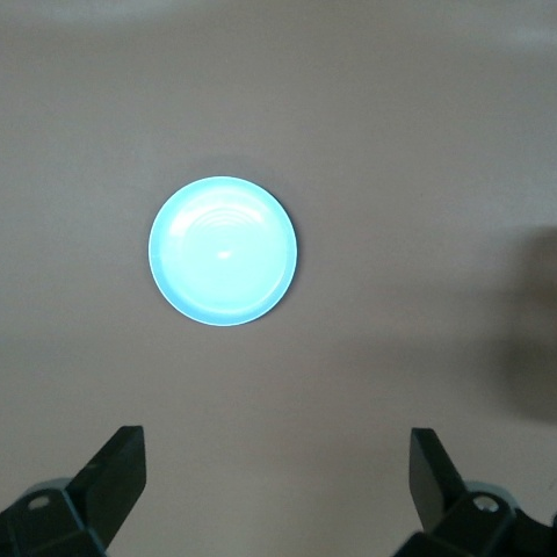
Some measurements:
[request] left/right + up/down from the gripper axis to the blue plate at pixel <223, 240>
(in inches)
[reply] left 3.7 inches / up 3.2 inches
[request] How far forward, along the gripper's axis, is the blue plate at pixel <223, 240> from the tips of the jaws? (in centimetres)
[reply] 41.2 centimetres
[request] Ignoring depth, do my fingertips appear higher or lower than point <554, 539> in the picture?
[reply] higher
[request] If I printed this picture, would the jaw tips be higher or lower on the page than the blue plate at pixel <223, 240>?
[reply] lower
